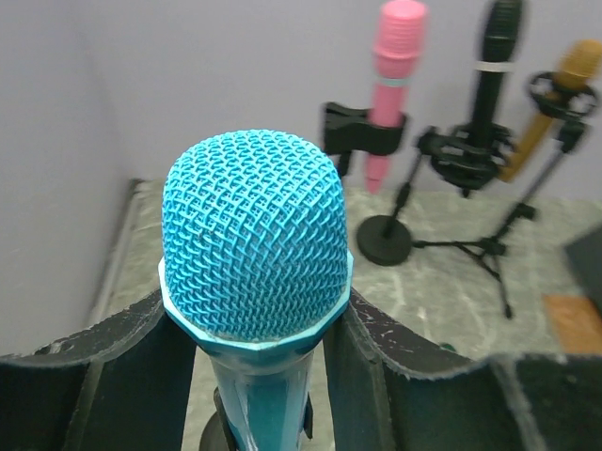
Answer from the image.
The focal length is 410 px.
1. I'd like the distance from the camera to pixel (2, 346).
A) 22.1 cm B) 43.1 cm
B) 43.1 cm
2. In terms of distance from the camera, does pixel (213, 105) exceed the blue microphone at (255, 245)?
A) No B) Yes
B) Yes
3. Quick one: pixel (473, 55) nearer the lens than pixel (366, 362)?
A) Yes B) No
B) No
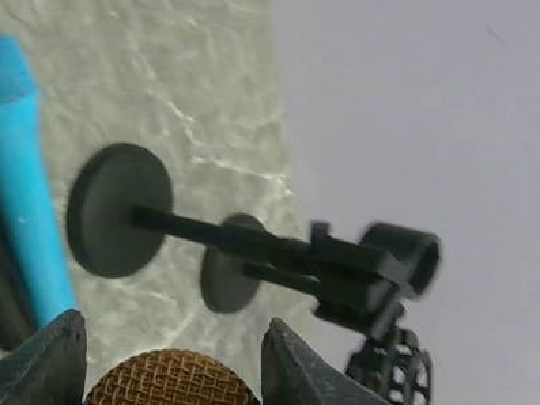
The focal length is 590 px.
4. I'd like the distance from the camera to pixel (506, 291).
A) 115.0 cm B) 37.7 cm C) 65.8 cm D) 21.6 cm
C) 65.8 cm
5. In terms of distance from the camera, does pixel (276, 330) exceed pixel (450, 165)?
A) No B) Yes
A) No
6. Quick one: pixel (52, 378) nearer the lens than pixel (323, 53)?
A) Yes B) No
A) Yes
